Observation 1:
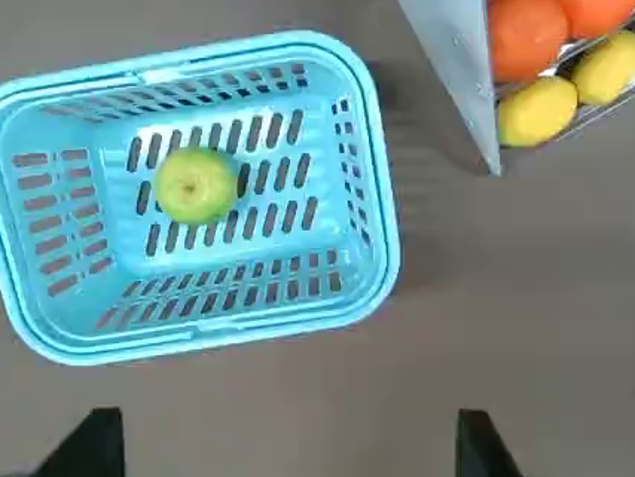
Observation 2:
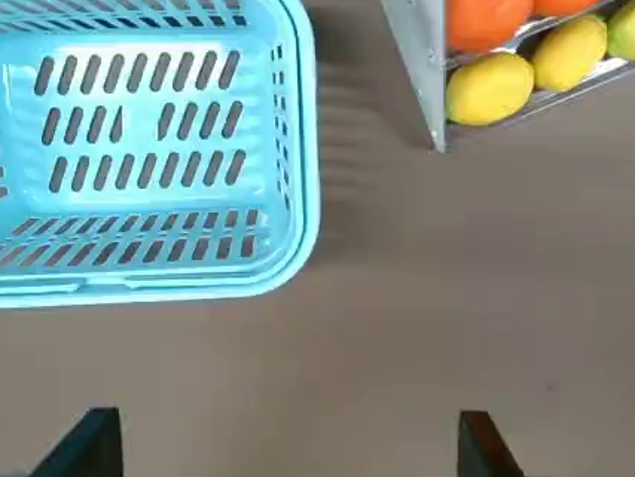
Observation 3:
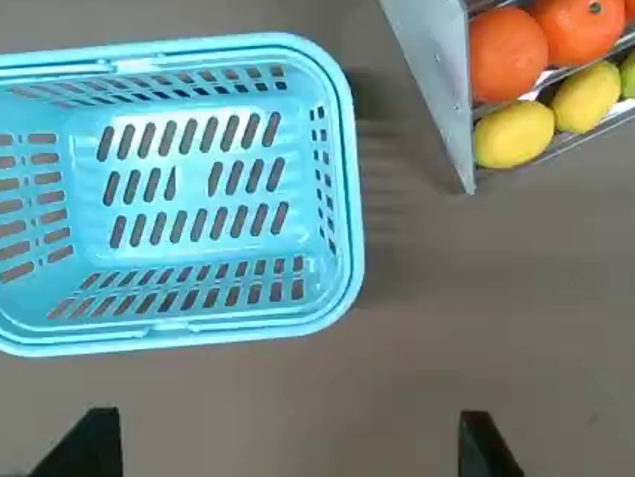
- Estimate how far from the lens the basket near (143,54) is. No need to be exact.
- 42 cm
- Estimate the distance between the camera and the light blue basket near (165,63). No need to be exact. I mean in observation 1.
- 43 cm
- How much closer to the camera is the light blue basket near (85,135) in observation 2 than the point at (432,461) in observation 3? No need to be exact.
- 12 cm
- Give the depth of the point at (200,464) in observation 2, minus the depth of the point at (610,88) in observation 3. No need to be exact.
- 11 cm
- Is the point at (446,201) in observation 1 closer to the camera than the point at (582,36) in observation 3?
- no
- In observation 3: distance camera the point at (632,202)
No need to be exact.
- 63 cm
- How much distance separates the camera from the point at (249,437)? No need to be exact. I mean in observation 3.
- 67 cm
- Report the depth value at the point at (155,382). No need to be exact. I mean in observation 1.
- 67 cm
